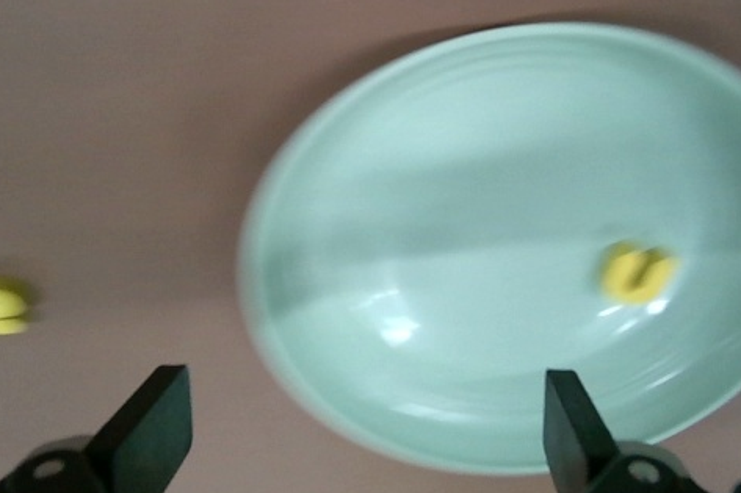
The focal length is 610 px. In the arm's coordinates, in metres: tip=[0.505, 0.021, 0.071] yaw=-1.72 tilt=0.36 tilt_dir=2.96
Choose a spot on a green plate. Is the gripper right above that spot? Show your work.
Green plate: pixel (434, 226)
Where the gripper would land: (382, 237)
Offset right in the picture ≈ 0.019 m
Offset up in the picture ≈ 0.005 m
Picture right, in the arm's axes = (cos(yaw), sin(yaw)) = (cos(-1.72), sin(-1.72)) = (-0.149, -0.989)
Picture up, in the arm's axes = (-sin(yaw), cos(yaw)) = (0.989, -0.149)
Move = offset right × picture right + offset up × picture up = 0.019 × (-0.149, -0.989) + 0.005 × (0.989, -0.149) = (0.002, -0.020) m
Goal = tip + move = (0.505, 0.021) + (0.002, -0.020) = (0.507, 0.001) m
Length of the move = √(0.002² + (-0.020)²) = 0.02010 m
Lined up (within 0.02 m)? 0.02010 ≥ 0.02, so no
